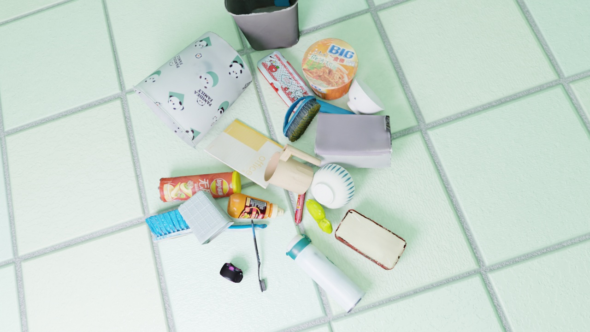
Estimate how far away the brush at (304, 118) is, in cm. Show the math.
Edge pixels: (314, 96), (285, 136)
Actual span parallel to the image plane ≈ 13.4 cm
Span in the image = √((314 − 285)² + (136 − 96)²) = 49 px
Focal length ≈ 420 px
Depth = focal length × actual span ÷ span in the image = 420 × 13.4 ÷ 49 = 114.9 cm
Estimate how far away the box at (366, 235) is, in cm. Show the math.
Edge pixels: (340, 221), (400, 258)
Actual span parallel to the image plane ≈ 17.5 cm
Span in the image = √((400 − 340)² + (258 − 221)²) = 70 px
Depth = focal length × actual span ÷ span in the image = 420 × 17.5 ÷ 70 = 105.0 cm
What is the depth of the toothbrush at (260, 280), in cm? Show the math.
Edge pixels: (252, 219), (263, 291)
Actual span parallel to the image plane ≈ 19.0 cm
Span in the image = √((263 − 252)² + (291 − 219)²) = 73 px
Depth = focal length × actual span ÷ span in the image = 420 × 19.0 ÷ 73 = 109.3 cm
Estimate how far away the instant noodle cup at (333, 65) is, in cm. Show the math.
Edge pixels: (329, 38), (329, 99)
Actual span parallel to the image plane ≈ 17.2 cm
Span in the image = 99 − 38 = 61 px
Depth = focal length × actual span ÷ span in the image = 420 × 17.2 ÷ 61 = 118.4 cm
